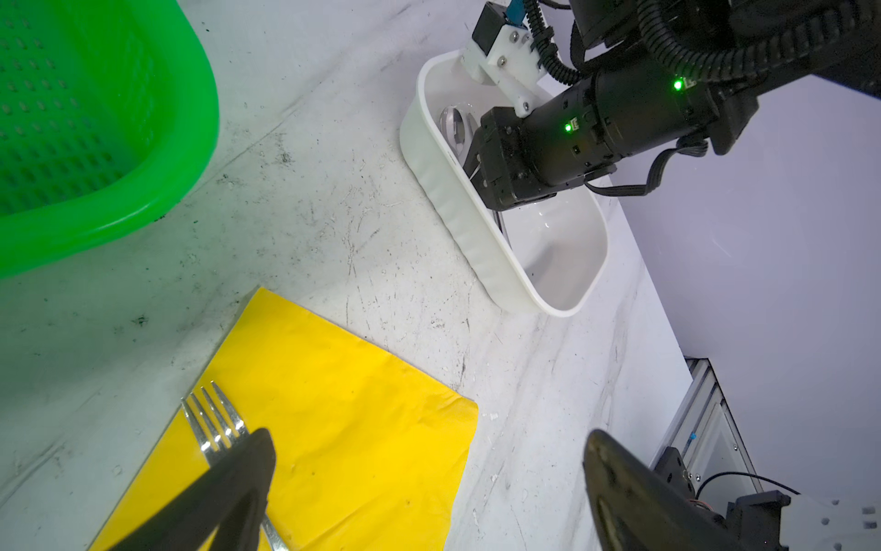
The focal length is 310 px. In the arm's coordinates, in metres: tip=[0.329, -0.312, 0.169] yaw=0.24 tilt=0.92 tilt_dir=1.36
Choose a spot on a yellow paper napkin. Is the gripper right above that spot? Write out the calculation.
Yellow paper napkin: pixel (343, 410)
Where the gripper would land: (323, 416)
Error right in the image ≈ 0.014 m
Error up in the image ≈ 0.003 m
Image right, in the arm's axes = (cos(yaw), sin(yaw)) = (cos(0.24), sin(0.24)) = (0.971, 0.238)
Image up, in the arm's axes = (-sin(yaw), cos(yaw)) = (-0.238, 0.971)
Move = error right * image right + error up * image up = 0.014 * (0.971, 0.238) + 0.003 * (-0.238, 0.971) = (0.013, 0.006) m
New position = tip + move = (0.329, -0.312) + (0.013, 0.006) = (0.342, -0.306) m
Distance to move = sqrt(0.013^2 + 0.006^2) = 0.014 m
Lined up (within 0.02 m)? 0.014 < 0.02, so yes
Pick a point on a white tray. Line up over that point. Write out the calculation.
White tray: pixel (458, 215)
Where the gripper would land: (323, 416)
Error right in the image ≈ 0.094 m
Error up in the image ≈ 0.153 m
Image right, in the arm's axes = (cos(yaw), sin(yaw)) = (cos(0.24), sin(0.24)) = (0.971, 0.238)
Image up, in the arm's axes = (-sin(yaw), cos(yaw)) = (-0.238, 0.971)
Move = error right * image right + error up * image up = 0.094 * (0.971, 0.238) + 0.153 * (-0.238, 0.971) = (0.055, 0.171) m
New position = tip + move = (0.329, -0.312) + (0.055, 0.171) = (0.384, -0.141) m
Distance to move = sqrt(0.055^2 + 0.171^2) = 0.180 m
Lined up before the move (within 0.02 m)? 0.180 >= 0.02, so no
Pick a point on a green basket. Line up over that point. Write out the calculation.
Green basket: pixel (71, 143)
Where the gripper would land: (323, 416)
Error right in the image ≈ -0.155 m
Error up in the image ≈ 0.141 m
Image right, in the arm's axes = (cos(yaw), sin(yaw)) = (cos(0.24), sin(0.24)) = (0.971, 0.238)
Image up, in the arm's axes = (-sin(yaw), cos(yaw)) = (-0.238, 0.971)
Move = error right * image right + error up * image up = -0.155 * (0.971, 0.238) + 0.141 * (-0.238, 0.971) = (-0.184, 0.100) m
New position = tip + move = (0.329, -0.312) + (-0.184, 0.100) = (0.145, -0.212) m
Distance to move = sqrt((-0.184)^2 + 0.100^2) = 0.209 m
Lined up before the move (within 0.02 m)? 0.209 >= 0.02, so no
